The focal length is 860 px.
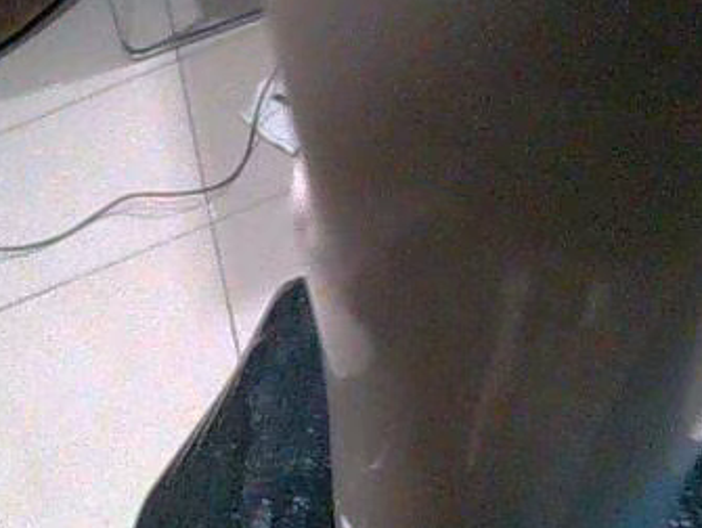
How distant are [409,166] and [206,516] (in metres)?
0.028

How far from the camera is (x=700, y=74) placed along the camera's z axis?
0.172 ft

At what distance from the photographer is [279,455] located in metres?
0.062

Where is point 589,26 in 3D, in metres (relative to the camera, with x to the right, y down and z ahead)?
(0.015, -0.015, 0.052)

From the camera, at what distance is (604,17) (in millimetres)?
52

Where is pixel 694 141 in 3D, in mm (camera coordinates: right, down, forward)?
(22, -8, 54)

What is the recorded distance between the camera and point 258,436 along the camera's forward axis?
2.50 inches

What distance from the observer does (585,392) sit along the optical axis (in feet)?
0.199

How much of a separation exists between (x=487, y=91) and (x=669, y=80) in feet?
0.038

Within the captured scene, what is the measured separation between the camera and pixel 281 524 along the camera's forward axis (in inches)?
2.29

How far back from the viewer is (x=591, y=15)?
52mm

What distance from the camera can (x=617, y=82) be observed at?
5.3 centimetres

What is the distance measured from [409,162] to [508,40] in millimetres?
11

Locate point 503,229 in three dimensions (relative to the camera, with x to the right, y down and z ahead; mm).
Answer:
(10, -2, 57)

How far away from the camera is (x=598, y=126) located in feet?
0.177

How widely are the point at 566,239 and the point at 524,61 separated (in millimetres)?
12
